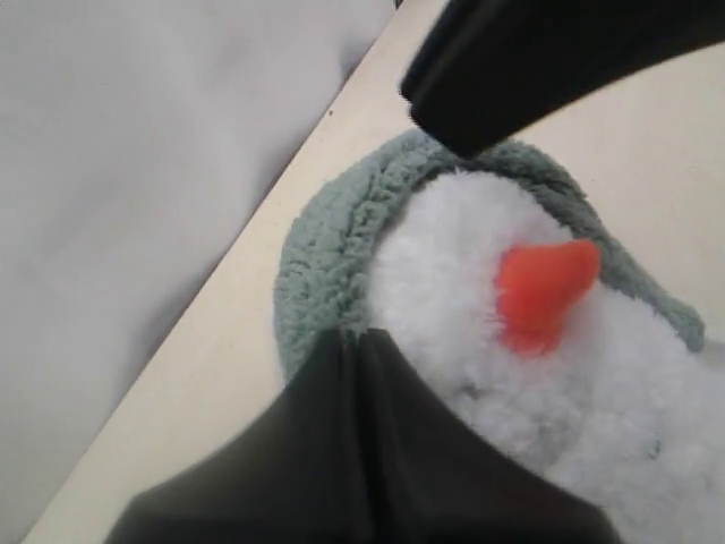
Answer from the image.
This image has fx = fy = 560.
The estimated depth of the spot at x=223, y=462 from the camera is 66 mm.
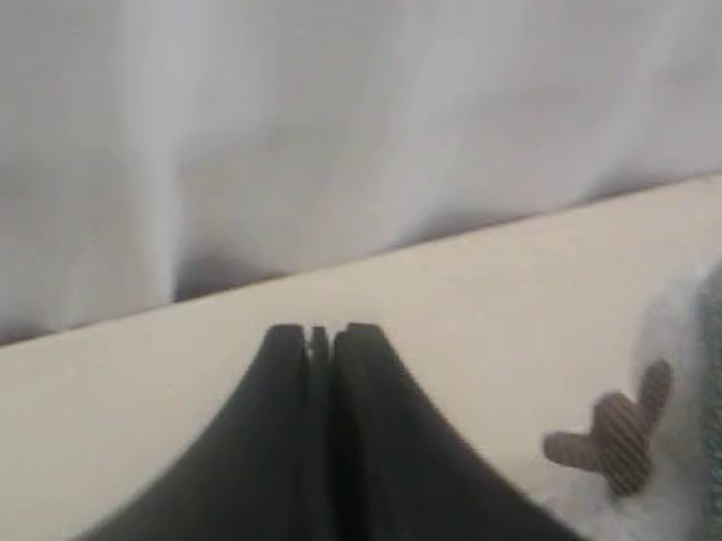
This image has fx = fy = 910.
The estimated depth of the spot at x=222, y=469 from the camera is 81 mm.
